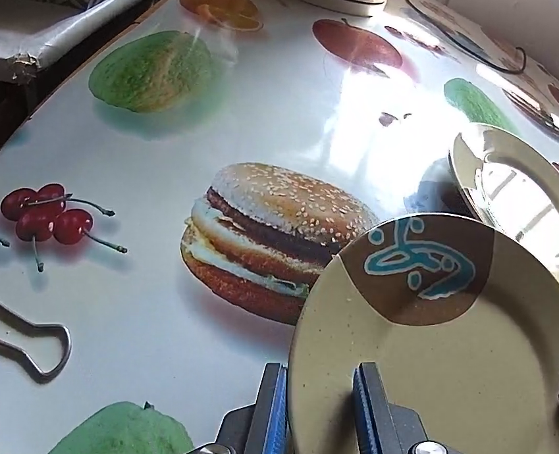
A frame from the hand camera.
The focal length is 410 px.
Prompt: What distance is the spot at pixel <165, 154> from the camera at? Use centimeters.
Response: 19.5

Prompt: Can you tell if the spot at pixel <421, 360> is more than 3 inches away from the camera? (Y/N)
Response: Y.

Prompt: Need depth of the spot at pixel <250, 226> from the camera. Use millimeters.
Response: 184

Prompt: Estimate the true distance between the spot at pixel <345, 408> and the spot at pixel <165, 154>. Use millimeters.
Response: 145

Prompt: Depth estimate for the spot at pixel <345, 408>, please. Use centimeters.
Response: 11.3

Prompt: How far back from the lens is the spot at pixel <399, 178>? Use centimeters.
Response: 23.1

